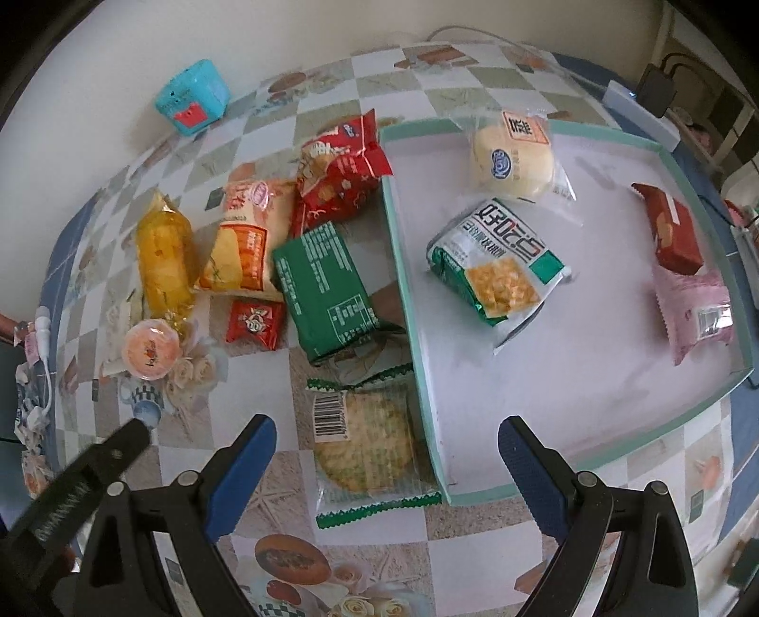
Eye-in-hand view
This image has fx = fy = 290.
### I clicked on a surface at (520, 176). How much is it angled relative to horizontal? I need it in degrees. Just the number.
44

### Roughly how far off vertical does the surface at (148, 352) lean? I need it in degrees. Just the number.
25

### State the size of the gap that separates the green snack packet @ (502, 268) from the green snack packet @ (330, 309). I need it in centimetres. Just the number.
3.2

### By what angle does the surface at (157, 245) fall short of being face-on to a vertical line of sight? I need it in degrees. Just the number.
31

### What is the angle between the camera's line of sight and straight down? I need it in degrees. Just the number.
21

